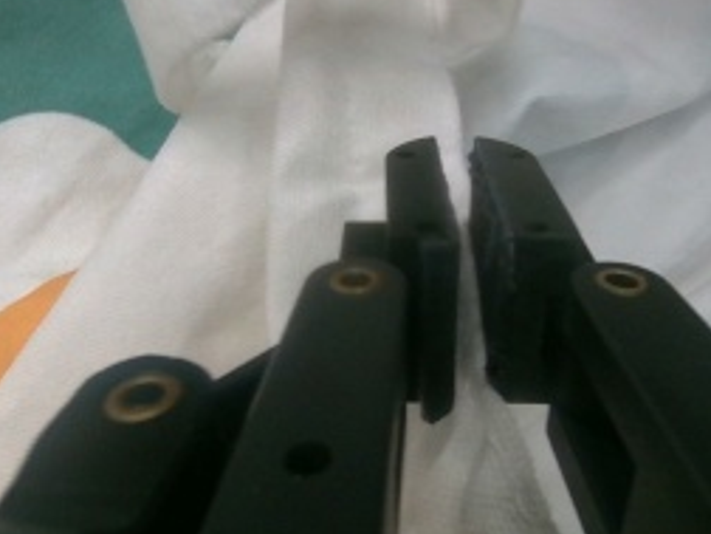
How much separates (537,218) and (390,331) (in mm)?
29

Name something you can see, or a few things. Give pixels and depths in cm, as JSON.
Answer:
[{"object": "white strap", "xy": [359, 91], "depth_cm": 12.8}]

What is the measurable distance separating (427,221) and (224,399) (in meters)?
0.037

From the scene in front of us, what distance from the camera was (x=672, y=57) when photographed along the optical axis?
17.6 centimetres

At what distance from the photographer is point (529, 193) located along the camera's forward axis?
0.088 metres

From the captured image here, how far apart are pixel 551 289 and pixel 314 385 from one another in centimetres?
3.6

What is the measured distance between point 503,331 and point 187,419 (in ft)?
0.140

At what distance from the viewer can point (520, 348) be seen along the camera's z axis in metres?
0.083

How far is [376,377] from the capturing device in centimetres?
6.1

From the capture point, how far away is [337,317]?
7.0cm

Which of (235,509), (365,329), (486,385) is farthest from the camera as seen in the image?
(486,385)

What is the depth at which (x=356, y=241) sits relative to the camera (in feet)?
0.301

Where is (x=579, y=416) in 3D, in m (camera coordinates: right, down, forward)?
(0.029, 0.019, 0.076)

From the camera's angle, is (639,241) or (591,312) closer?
(591,312)

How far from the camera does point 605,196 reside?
181 millimetres

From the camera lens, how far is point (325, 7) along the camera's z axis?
0.137 m

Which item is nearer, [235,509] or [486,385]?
[235,509]

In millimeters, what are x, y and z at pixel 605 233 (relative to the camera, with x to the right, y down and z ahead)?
(75, -10, 177)
